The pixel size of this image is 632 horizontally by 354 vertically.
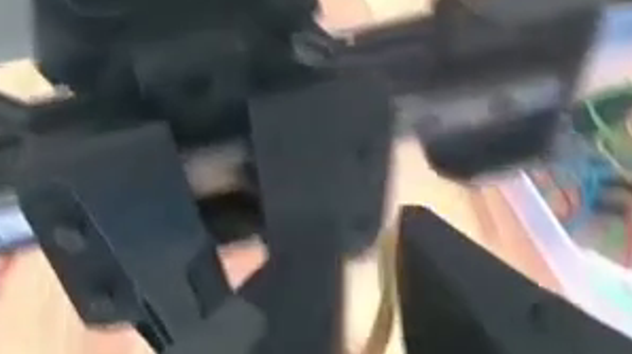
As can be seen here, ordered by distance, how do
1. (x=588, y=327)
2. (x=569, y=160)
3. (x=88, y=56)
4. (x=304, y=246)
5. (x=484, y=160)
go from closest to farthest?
(x=588, y=327)
(x=304, y=246)
(x=88, y=56)
(x=484, y=160)
(x=569, y=160)

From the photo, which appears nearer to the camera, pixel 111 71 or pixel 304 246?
pixel 304 246

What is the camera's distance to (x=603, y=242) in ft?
1.444

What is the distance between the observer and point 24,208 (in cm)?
12.8

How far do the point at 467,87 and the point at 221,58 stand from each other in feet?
0.194

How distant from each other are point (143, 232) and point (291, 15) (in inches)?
2.24

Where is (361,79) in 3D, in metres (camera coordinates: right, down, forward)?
(0.009, -0.020, 0.139)

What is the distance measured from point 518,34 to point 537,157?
1.68 inches

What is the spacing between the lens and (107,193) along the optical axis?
0.127 m

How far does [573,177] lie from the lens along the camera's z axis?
0.462 m

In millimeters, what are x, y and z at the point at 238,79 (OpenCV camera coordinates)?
(-16, -21, 144)

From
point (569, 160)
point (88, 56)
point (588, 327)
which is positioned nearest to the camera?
point (588, 327)

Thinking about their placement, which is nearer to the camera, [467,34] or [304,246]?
[304,246]

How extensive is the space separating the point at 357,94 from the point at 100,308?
0.232 ft

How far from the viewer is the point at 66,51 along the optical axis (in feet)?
0.457

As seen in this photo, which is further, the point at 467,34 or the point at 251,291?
the point at 467,34

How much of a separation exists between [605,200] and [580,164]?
30mm

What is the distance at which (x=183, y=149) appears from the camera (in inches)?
5.89

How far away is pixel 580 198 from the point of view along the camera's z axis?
45.4cm

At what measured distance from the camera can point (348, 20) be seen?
63.7 cm

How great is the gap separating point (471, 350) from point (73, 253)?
0.090m

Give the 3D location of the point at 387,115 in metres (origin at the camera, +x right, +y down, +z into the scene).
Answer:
(0.014, -0.012, 0.138)

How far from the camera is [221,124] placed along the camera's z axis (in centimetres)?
14.9
